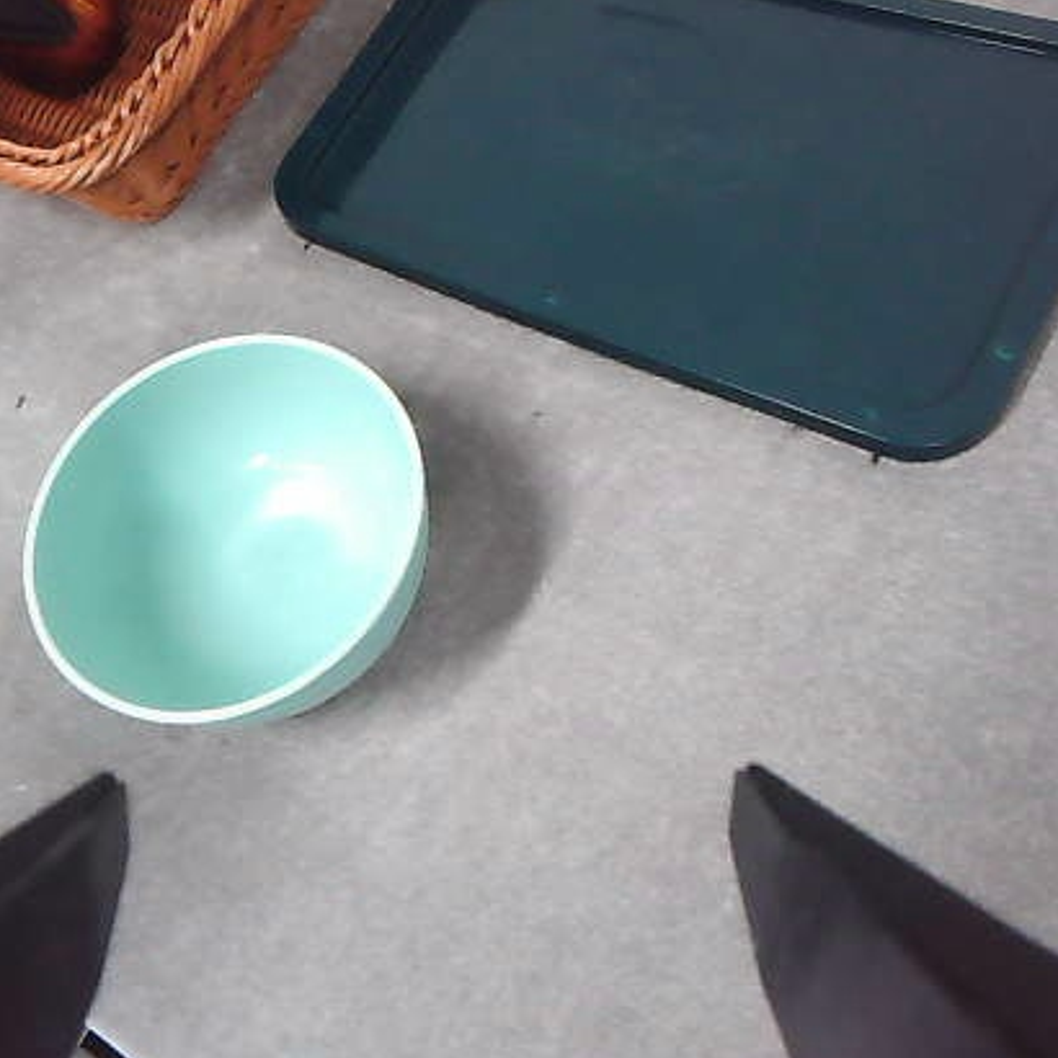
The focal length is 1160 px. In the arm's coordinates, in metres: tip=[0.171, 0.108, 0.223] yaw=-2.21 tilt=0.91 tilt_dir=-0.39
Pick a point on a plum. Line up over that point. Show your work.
Plum: pixel (60, 1)
Going straight down, the gripper lands at: (667, 1020)
Error right in the image ≈ -0.190 m
Error up in the image ≈ 0.362 m
Image right, in the arm's axes = (cos(yaw), sin(yaw)) = (cos(-2.21), sin(-2.21)) = (-0.597, -0.803)
Image up, in the arm's axes = (-sin(yaw), cos(yaw)) = (0.803, -0.597)
Move = error right · image right + error up · image up = -0.190 · (-0.597, -0.803) + 0.362 · (0.803, -0.597) = (0.404, -0.064) m
Target = tip + move = (0.171, 0.108) + (0.404, -0.064) = (0.575, 0.044) m
Distance to move = √(0.404² + (-0.064)²) = 0.409 m
Lined up already (within 0.02 m)? 0.409 ≥ 0.02, so no
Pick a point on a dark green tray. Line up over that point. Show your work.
Dark green tray: pixel (718, 171)
Going straight down, the gripper lands at: (667, 1020)
Error right in the image ≈ 0.043 m
Error up in the image ≈ 0.264 m
Image right, in the arm's axes = (cos(yaw), sin(yaw)) = (cos(-2.21), sin(-2.21)) = (-0.597, -0.803)
Image up, in the arm's axes = (-sin(yaw), cos(yaw)) = (0.803, -0.597)
Move = error right · image right + error up · image up = 0.043 · (-0.597, -0.803) + 0.264 · (0.803, -0.597) = (0.186, -0.192) m
Target = tip + move = (0.171, 0.108) + (0.186, -0.192) = (0.357, -0.084) m
Distance to move = √(0.186² + (-0.192)²) = 0.267 m
Lined up already (within 0.02 m)? 0.267 ≥ 0.02, so no
